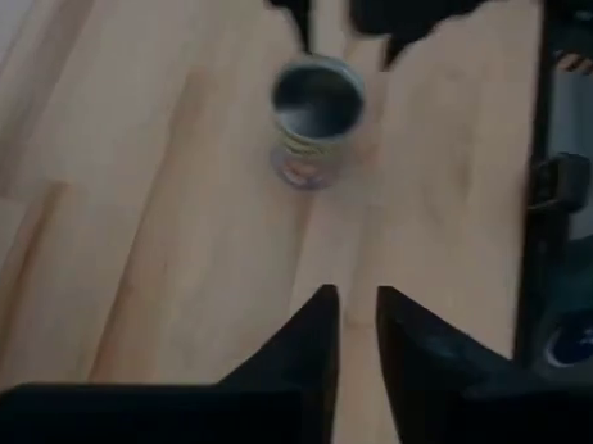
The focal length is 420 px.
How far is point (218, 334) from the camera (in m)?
0.342
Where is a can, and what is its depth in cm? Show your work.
Location: (317, 94)
Opposite edges: (276, 122), (357, 122)
Size in pixels = 357 - 276 = 81 px
True size ≈ 5.8 cm
Depth = focal length * true size / size in pixels = 420 * 5.8 / 81 = 30.1 cm
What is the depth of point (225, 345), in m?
0.341
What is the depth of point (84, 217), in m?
0.348
